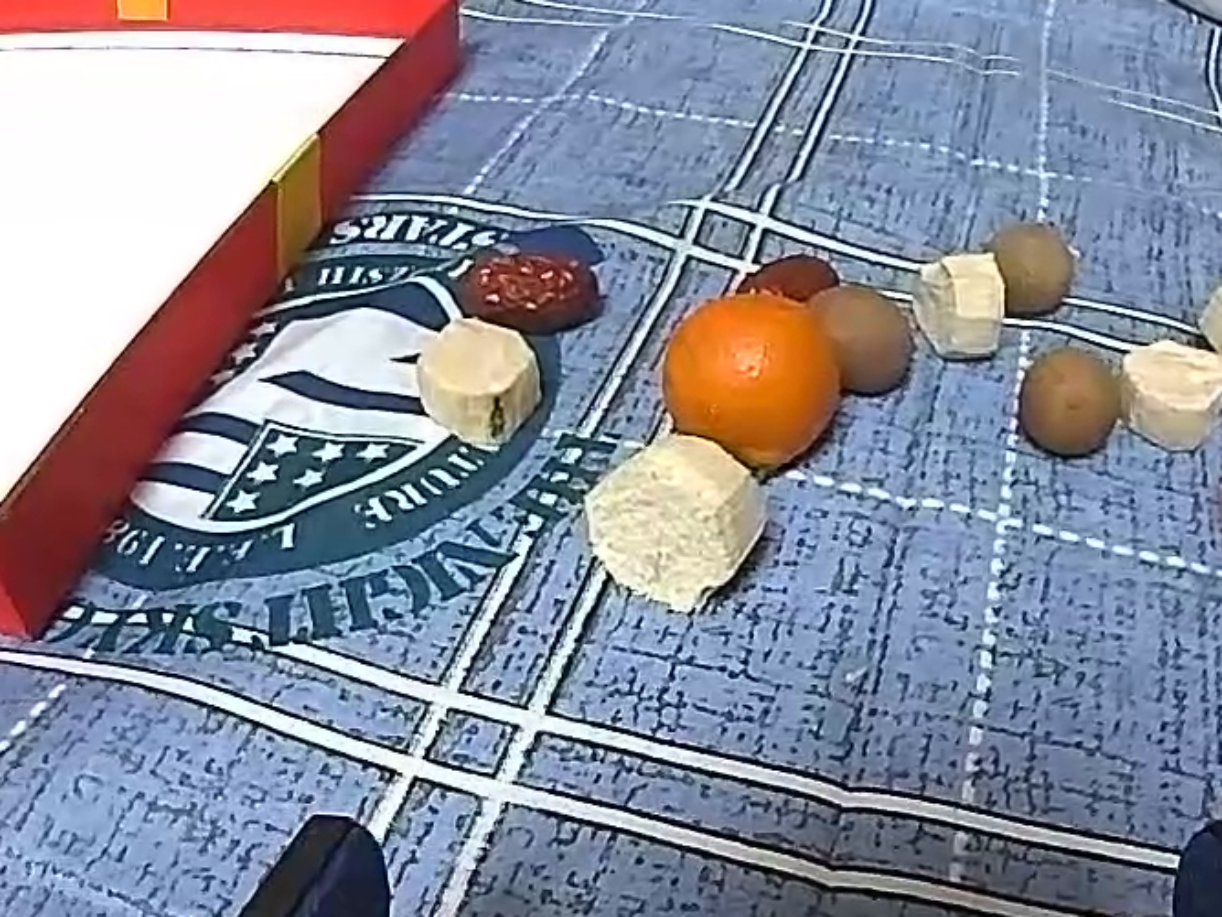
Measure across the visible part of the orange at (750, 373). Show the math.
Physical size: about 3.4 cm
Edges: (674, 336), (832, 413)
Size in the image = sqrt((832 - 674)^2 + (413 - 336)^2) = 176 px
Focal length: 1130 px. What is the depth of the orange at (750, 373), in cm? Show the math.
Distance from the camera = focal length * physical size / size in the image = 1130 * 3.4 / 176 = 21.8 cm
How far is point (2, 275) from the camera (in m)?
0.25
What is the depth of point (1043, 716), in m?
0.19
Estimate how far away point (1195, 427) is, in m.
0.24
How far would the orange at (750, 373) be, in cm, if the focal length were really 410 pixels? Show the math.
Distance from the camera = focal length * physical size / size in the image = 410 * 3.4 / 176 = 7.9 cm
